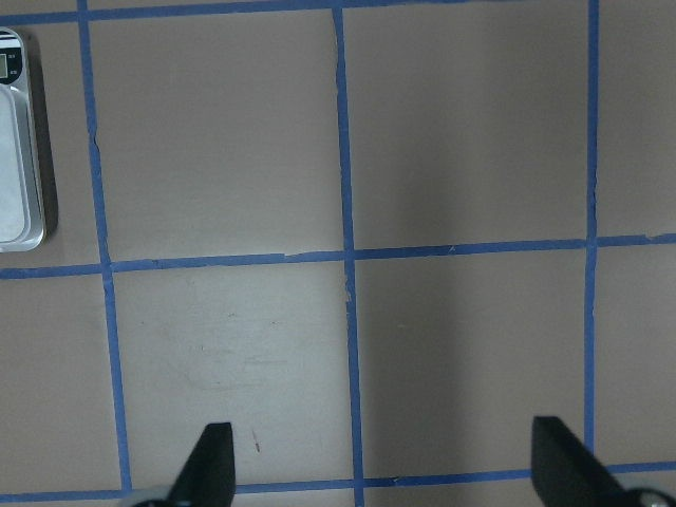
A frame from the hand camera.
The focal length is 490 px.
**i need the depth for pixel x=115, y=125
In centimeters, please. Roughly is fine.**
47 centimeters.

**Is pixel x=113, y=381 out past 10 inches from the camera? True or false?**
True.

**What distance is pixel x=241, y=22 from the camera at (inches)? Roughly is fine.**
18 inches.

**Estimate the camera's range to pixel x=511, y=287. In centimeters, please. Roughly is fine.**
49 centimeters.

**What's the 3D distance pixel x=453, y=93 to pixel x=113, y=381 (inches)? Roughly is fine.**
17 inches.

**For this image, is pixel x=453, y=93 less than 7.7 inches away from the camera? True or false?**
False.

